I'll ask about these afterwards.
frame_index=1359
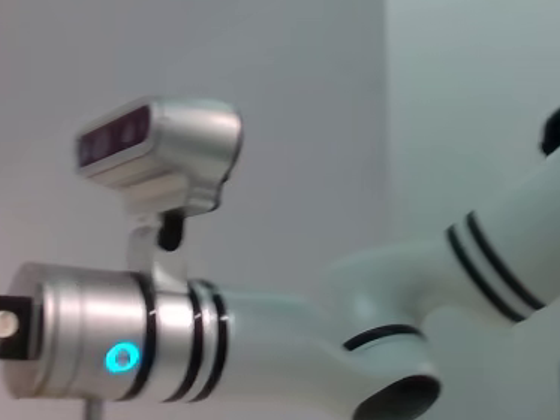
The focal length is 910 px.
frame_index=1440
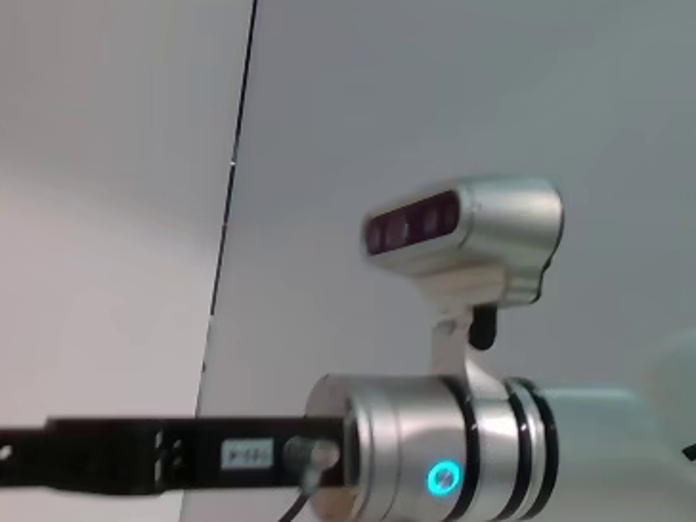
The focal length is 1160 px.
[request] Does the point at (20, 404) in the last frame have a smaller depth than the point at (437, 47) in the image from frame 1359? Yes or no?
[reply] yes
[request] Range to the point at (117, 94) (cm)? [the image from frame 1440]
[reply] approx. 76.4 cm
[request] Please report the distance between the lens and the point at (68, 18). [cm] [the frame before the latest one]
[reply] approx. 84.4 cm
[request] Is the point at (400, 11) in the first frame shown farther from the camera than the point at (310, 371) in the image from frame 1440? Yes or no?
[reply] yes
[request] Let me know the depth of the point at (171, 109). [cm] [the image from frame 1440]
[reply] approx. 82.9 cm
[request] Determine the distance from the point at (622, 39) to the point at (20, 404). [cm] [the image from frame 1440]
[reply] approx. 48.6 cm
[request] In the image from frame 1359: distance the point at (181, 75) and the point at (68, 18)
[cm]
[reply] approx. 11.9 cm
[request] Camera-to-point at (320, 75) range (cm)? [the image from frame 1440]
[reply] approx. 91.1 cm
